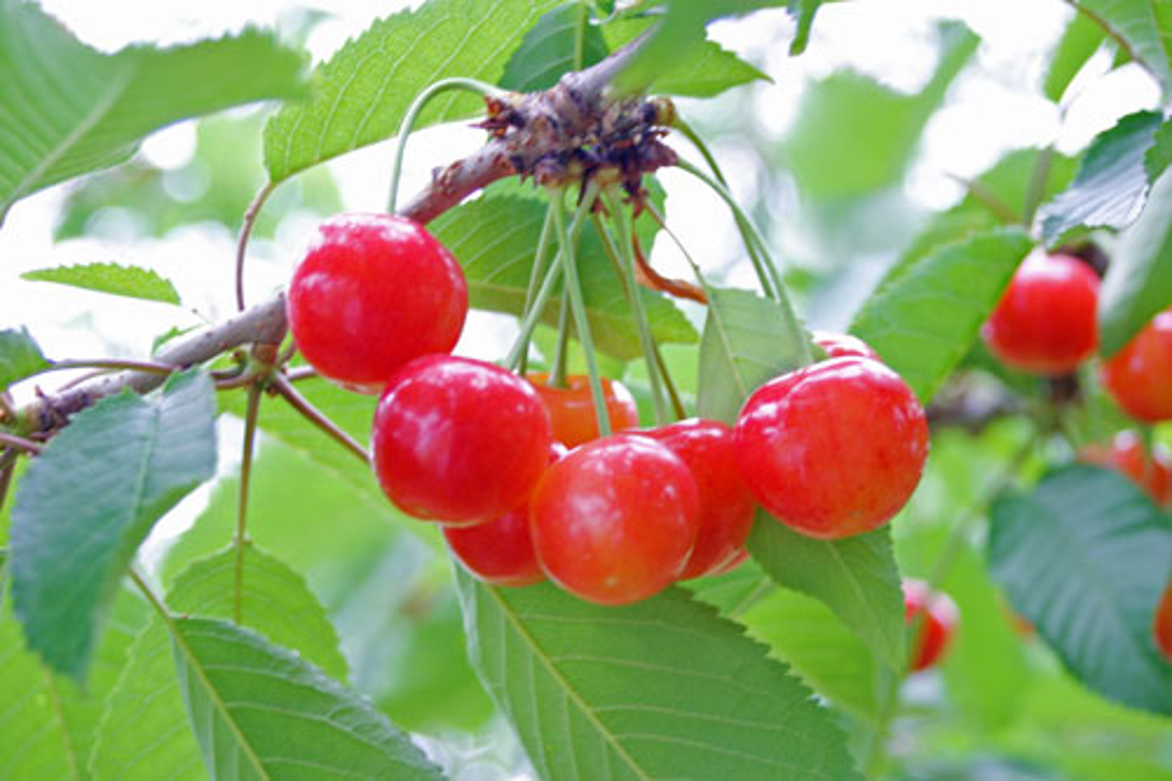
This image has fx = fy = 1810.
In the real world, the longest dimension of the brown branch located at (448, 186) is about 9.5 cm.
Width-wise, the ripe red cherry located at (833, 446) comes in at 2.2 cm.
The longest measurement of the cluster of cherries located at (556, 451) is around 7.2 cm.
